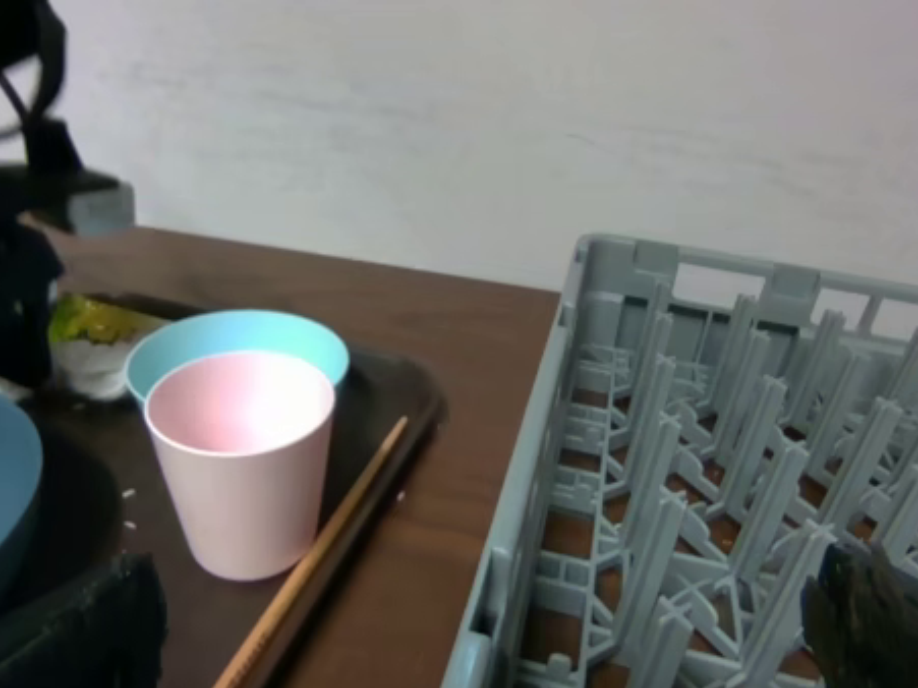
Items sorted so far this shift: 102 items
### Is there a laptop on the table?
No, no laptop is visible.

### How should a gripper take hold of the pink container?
Gently by its sides or rim, without squeezing hard.

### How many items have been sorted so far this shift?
So far this shift, 102 items have been sorted.

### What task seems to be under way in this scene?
Tableware seems to be getting cleared from a tray into a dish rack.

### left or right for the cup at (247, 459)
left

